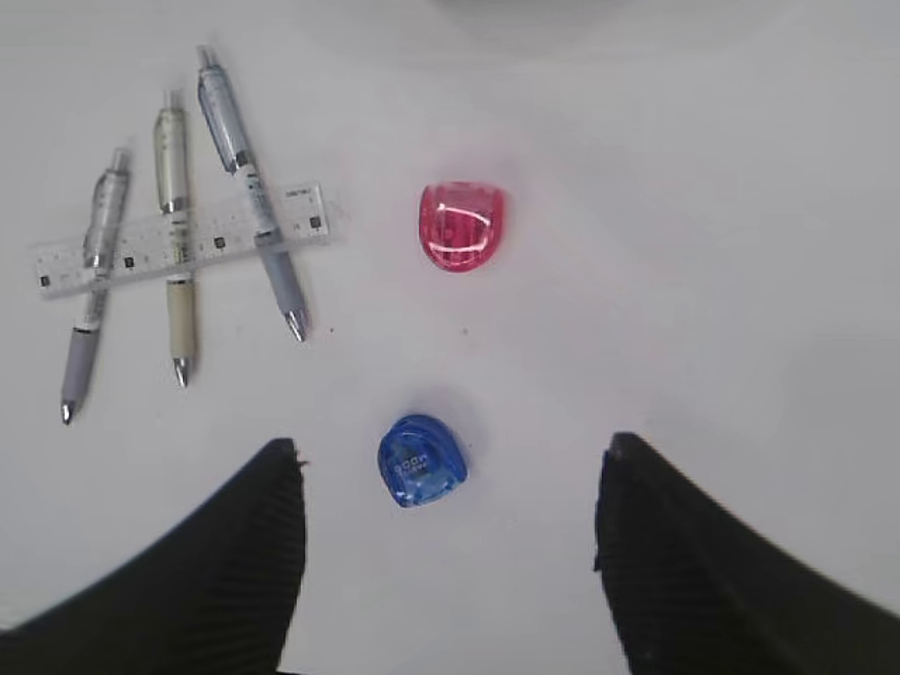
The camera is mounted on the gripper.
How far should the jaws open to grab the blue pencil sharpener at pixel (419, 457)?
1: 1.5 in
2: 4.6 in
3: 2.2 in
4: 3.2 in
1: 1.5 in
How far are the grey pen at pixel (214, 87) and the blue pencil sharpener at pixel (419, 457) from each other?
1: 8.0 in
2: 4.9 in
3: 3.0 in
1: 8.0 in
